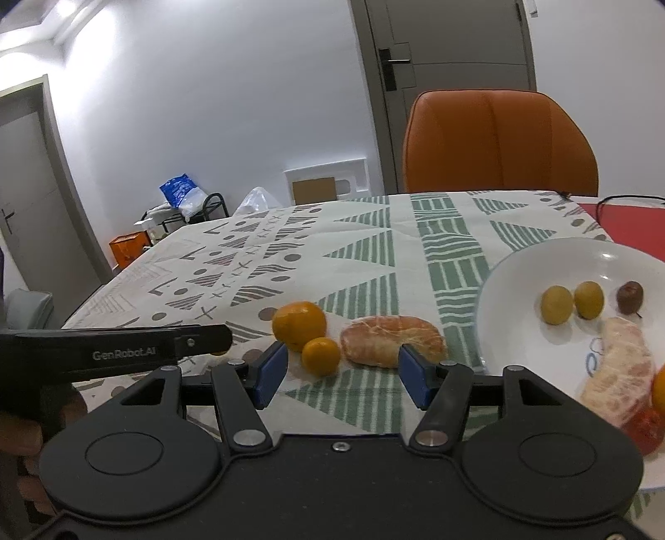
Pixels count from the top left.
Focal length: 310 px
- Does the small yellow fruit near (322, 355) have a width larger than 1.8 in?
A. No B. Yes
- A
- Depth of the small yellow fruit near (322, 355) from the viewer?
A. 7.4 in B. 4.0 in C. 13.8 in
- A
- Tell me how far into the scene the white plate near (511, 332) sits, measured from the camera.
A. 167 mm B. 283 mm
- A
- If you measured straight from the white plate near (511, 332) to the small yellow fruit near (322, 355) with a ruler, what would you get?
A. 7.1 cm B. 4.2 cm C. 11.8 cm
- C
